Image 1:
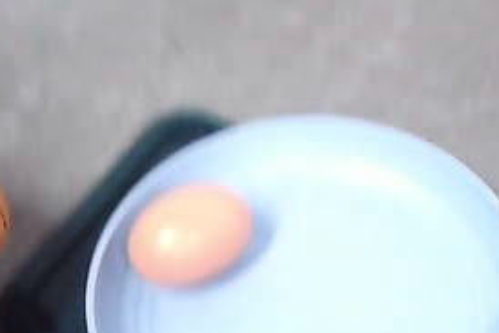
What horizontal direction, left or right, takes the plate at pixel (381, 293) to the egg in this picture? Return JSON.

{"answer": "left"}

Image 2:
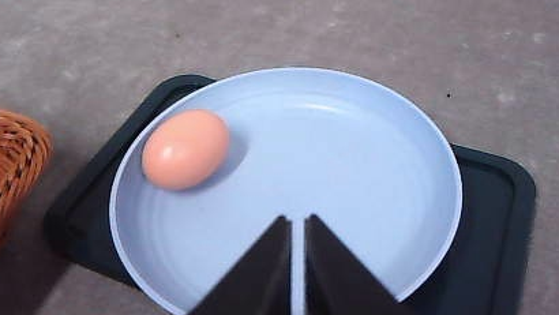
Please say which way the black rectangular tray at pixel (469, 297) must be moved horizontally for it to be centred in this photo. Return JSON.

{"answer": "left"}

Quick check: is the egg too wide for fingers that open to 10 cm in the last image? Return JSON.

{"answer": false}

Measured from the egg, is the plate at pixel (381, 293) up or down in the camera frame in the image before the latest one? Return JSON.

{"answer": "down"}

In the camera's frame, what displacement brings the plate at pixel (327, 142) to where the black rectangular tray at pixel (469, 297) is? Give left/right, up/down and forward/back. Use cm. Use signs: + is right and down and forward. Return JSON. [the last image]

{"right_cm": 7.1, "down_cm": 7.5, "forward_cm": -7.8}

